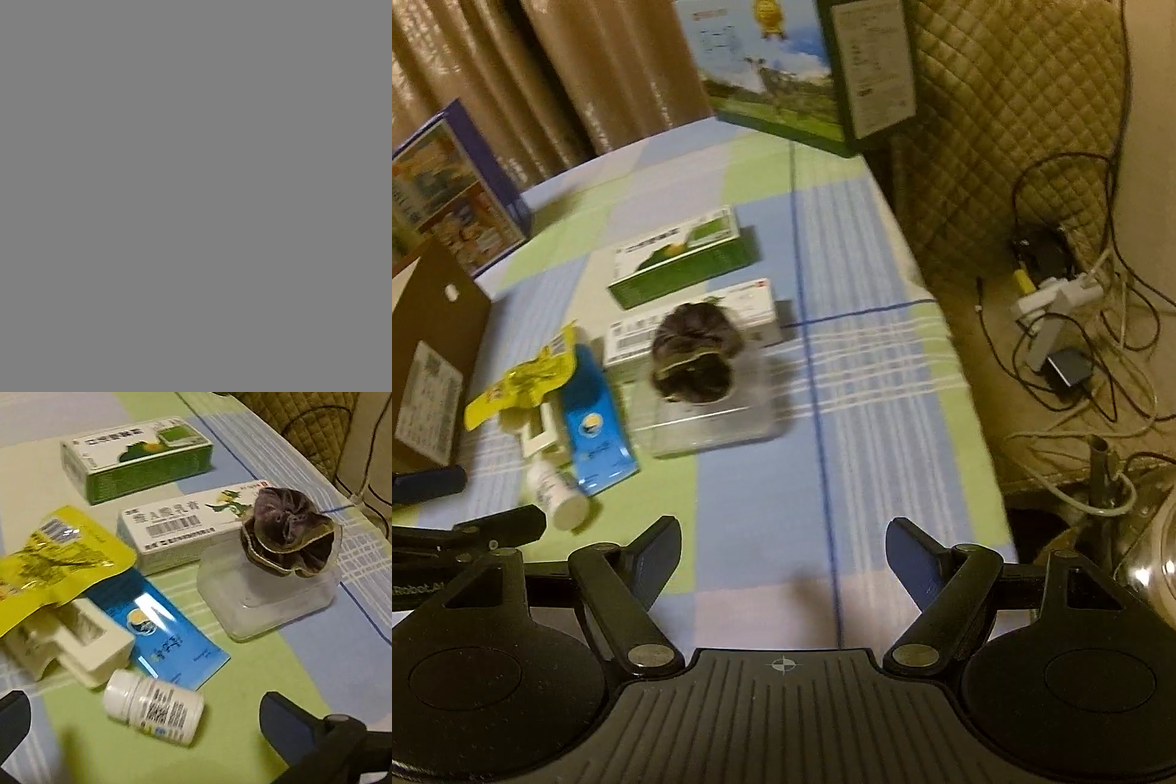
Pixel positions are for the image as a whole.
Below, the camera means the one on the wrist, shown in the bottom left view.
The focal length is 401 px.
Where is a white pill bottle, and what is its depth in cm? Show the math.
Location: (154, 707)
Opposite edges: (103, 690), (199, 723)
Size in the image = √((199 - 103)² + (723 - 690)²) = 102 px
True size ≈ 4.9 cm
Depth = focal length × true size / size in the image = 401 × 4.9 / 102 = 19.3 cm
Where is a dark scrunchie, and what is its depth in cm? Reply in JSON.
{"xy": [288, 538], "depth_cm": 21.7}
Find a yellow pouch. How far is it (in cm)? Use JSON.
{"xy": [35, 573], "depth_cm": 20.9}
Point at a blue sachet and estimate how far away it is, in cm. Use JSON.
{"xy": [164, 643], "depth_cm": 23.0}
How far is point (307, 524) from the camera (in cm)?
21.4
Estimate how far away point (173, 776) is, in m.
0.188
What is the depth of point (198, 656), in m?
0.229
